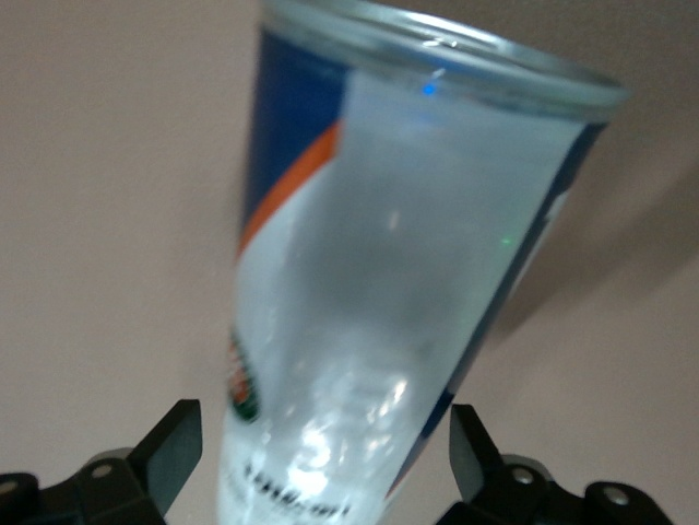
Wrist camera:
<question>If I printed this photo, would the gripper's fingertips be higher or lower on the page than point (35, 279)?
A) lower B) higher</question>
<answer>A) lower</answer>
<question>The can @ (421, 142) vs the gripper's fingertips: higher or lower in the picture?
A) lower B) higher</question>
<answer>B) higher</answer>
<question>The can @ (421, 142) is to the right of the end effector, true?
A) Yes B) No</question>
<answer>A) Yes</answer>
